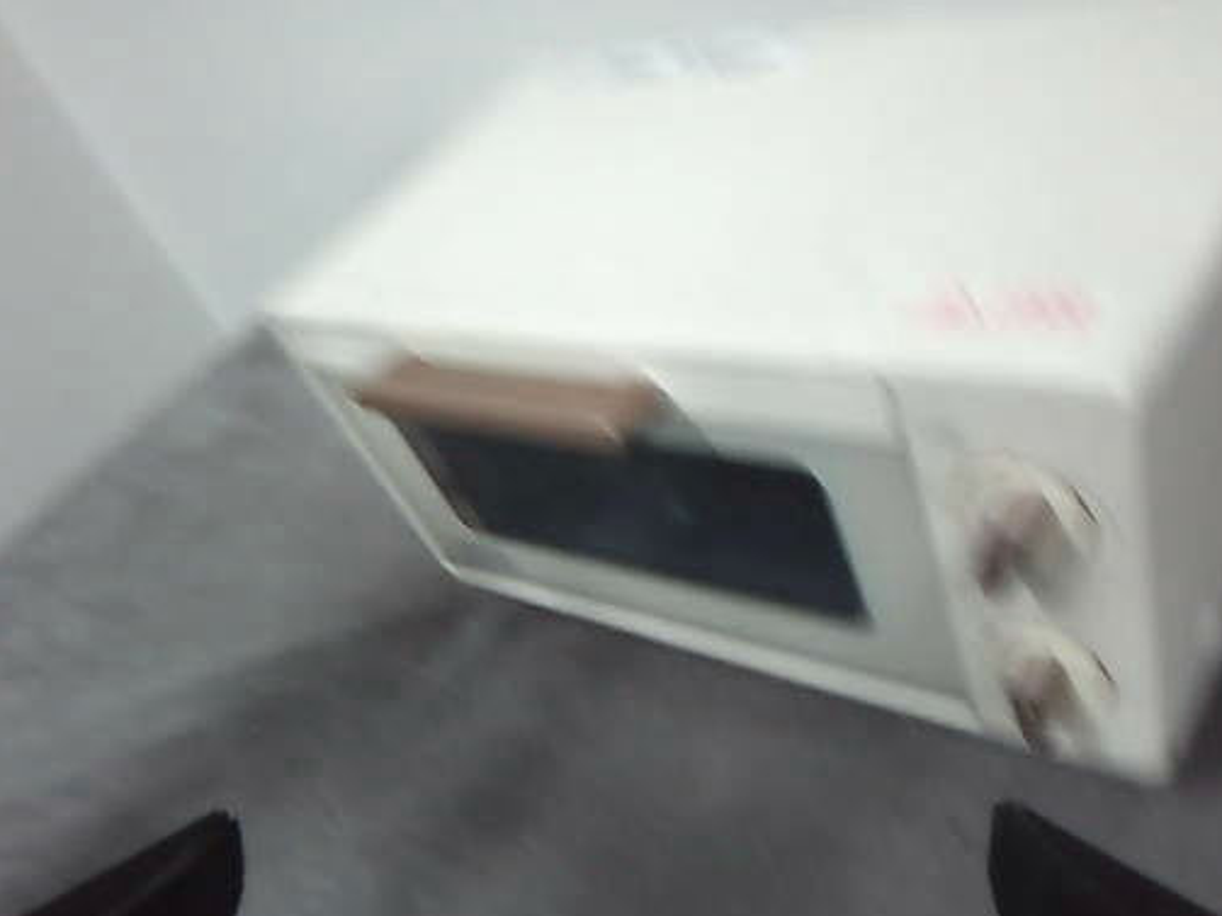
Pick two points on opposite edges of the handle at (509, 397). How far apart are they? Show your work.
True size ≈ 2.1 cm
Edge pixels: (506, 436), (512, 375)
Size in pixels = √((512 - 506)² + (436 - 375)²) = 61 px
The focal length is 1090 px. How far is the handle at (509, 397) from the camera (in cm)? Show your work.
Distance = focal length × true size / size in pixels = 1090 × 2.1 / 61 = 37.5 cm
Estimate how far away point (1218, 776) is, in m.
0.385
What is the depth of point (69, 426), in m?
1.505
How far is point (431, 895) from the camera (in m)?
0.478
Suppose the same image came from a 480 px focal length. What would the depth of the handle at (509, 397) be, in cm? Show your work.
Distance = focal length × true size / size in pixels = 480 × 2.1 / 61 = 16.5 cm
